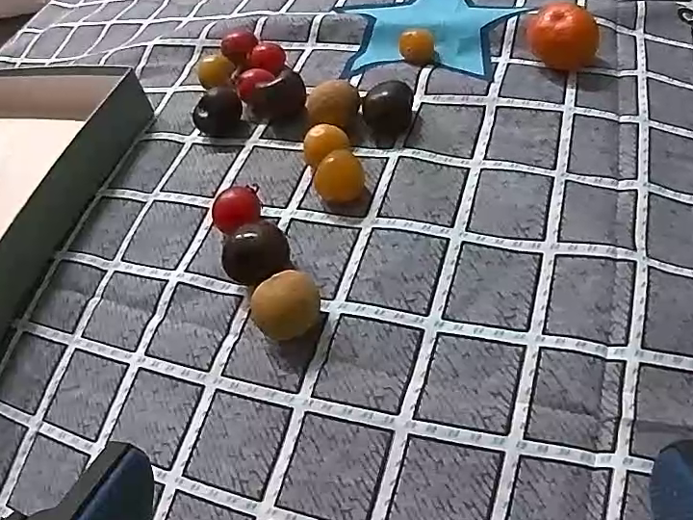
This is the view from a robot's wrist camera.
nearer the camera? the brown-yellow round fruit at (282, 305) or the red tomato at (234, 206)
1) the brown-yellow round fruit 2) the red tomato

1

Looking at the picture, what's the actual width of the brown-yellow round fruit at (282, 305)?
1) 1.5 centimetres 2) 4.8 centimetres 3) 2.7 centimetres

3

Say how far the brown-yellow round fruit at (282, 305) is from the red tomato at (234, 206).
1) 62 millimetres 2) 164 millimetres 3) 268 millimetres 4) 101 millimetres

1

